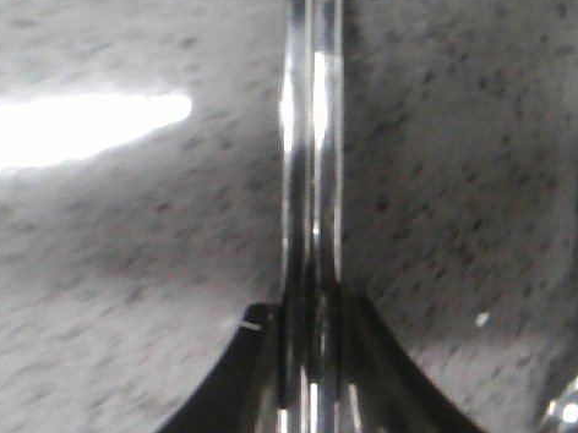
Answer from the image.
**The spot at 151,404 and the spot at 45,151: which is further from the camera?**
The spot at 151,404 is the farther one.

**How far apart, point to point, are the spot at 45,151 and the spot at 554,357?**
My estimate is 117mm.

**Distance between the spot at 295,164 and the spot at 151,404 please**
64mm

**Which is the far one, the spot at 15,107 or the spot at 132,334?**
I'd go with the spot at 132,334.

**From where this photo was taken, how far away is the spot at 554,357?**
It's about 139mm away.

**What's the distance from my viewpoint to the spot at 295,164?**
117mm or so.

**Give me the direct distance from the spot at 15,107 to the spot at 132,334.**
Approximately 52mm.

